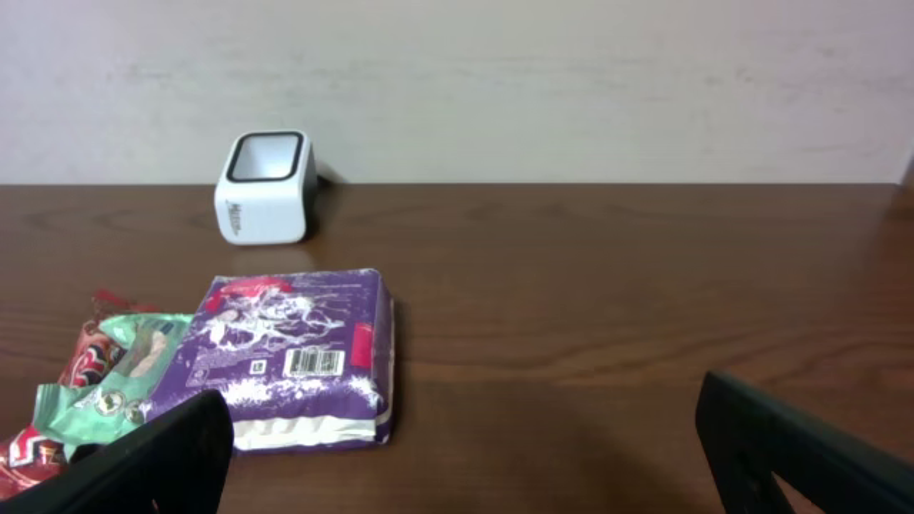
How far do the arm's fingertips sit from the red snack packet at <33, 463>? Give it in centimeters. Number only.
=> 26.8
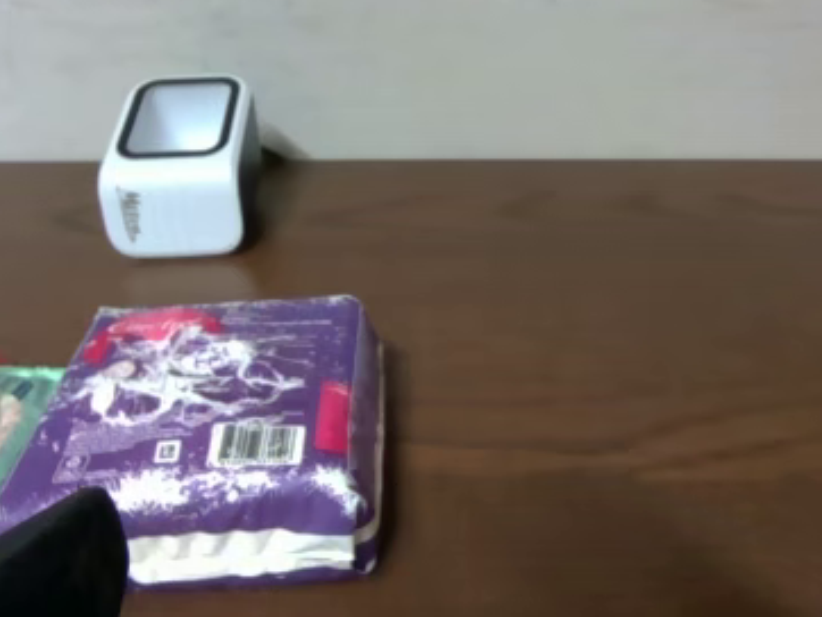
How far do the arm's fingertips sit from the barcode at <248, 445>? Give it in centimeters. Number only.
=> 17.9
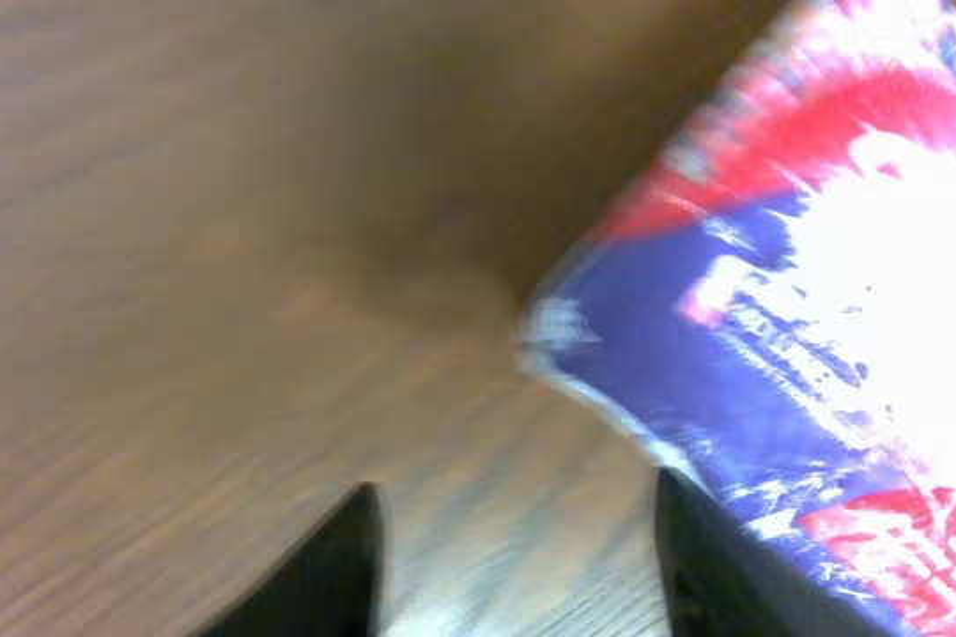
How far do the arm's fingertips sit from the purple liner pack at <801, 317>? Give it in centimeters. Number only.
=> 7.2
